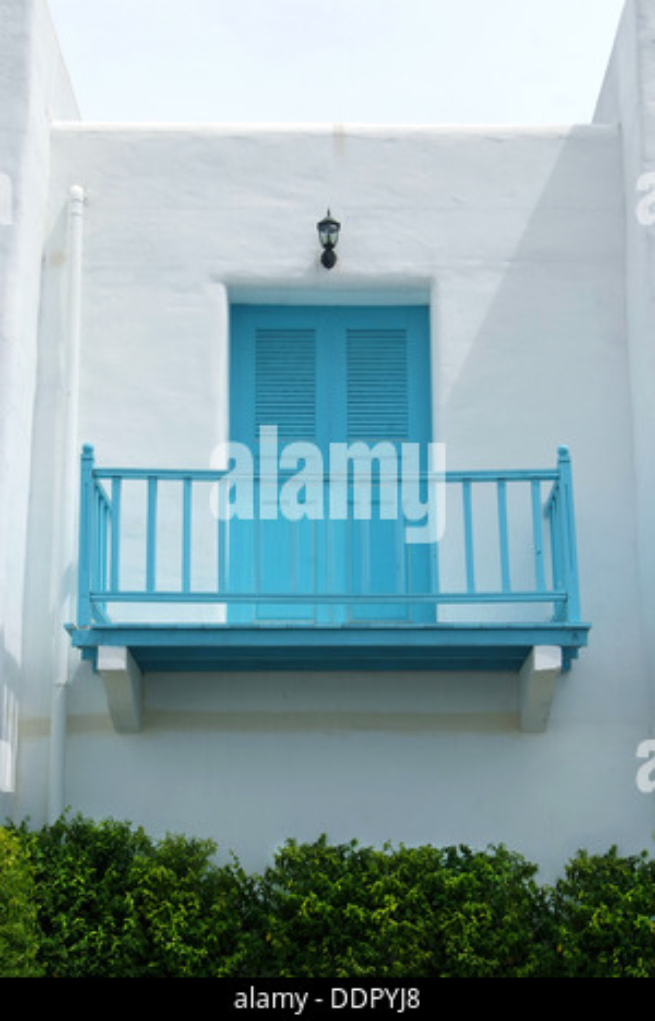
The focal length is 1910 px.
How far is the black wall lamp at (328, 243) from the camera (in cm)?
1183.6
